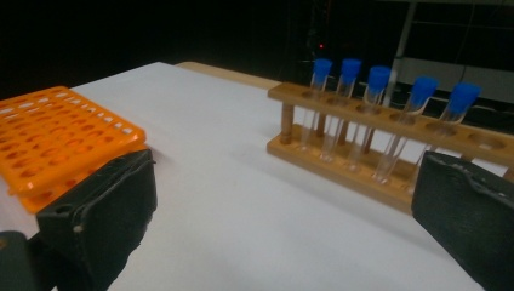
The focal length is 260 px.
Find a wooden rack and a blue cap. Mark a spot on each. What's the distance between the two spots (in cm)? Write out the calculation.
Wooden rack: at (480, 143), depth ≈ 20.1 cm
Blue cap: at (466, 91), depth ≈ 19.5 cm
Difference in the image plane ≈ 4.2 cm
Depth difference = 20.1 − 19.5 = 0.6 cm
Total distance = √(difference in the image plane² + depth difference²) = √(4.2² + 0.6²) = 4.2 cm
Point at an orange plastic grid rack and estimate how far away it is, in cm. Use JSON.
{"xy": [63, 136], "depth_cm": 29.4}
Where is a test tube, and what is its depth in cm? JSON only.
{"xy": [426, 84], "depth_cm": 20.7}
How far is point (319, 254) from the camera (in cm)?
21.8
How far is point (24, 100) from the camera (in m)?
0.38
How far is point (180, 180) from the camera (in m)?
0.30
